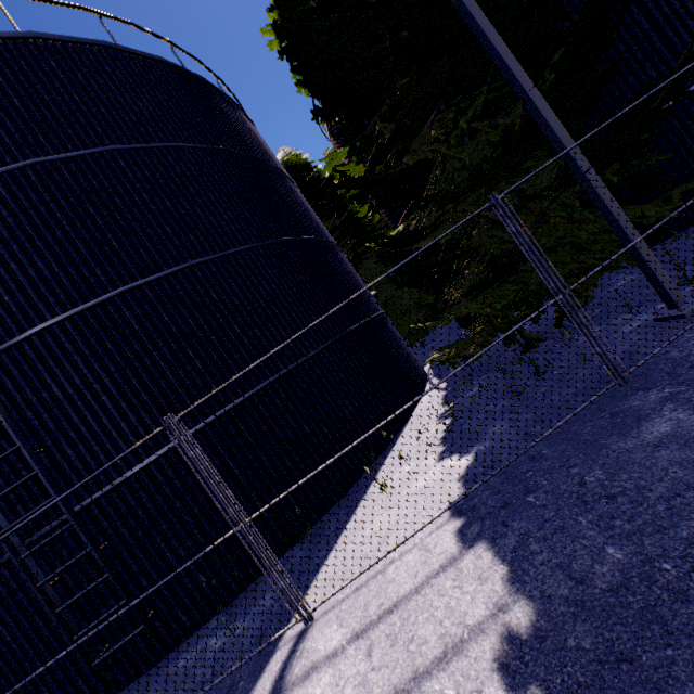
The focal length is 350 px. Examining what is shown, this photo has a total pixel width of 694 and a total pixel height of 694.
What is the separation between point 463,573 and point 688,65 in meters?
8.25

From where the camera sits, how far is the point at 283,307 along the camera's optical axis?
8500mm

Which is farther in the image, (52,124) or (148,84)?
(148,84)

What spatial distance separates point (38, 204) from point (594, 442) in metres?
10.1

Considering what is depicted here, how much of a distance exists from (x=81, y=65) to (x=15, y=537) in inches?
391

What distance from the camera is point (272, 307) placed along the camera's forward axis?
27.3 feet

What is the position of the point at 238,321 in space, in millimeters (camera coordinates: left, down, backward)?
(2417, -565, -7695)

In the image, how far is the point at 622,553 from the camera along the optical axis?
2904 mm

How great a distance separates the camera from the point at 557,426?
465cm

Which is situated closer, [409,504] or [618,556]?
[618,556]

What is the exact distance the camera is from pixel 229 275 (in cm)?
802

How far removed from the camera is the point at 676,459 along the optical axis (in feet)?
10.7

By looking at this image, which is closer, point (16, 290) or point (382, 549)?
point (382, 549)

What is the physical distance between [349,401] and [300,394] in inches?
51.5

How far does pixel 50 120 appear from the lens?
7262 millimetres

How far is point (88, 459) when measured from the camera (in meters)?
6.15

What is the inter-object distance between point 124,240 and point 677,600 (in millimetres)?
9304

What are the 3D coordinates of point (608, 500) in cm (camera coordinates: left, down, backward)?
(-251, 147, -332)

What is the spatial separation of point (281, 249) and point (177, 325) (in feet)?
11.8

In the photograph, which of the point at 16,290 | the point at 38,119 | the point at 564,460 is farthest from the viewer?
the point at 38,119

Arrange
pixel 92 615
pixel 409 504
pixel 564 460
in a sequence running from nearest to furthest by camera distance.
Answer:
pixel 564 460 < pixel 409 504 < pixel 92 615

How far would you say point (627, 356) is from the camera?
5352 millimetres

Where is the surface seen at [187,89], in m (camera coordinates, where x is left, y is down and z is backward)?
(4.59, -7.39, -9.95)
